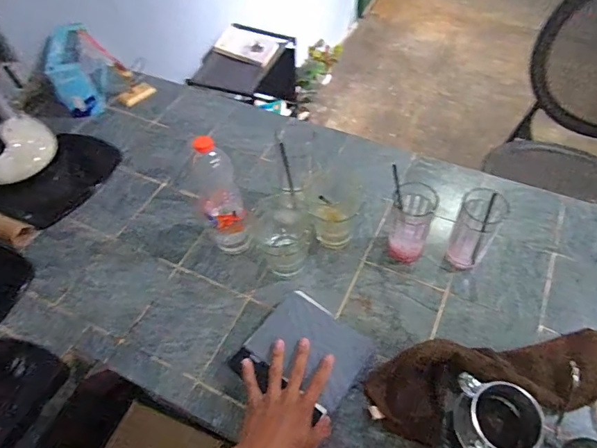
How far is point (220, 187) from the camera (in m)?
0.631
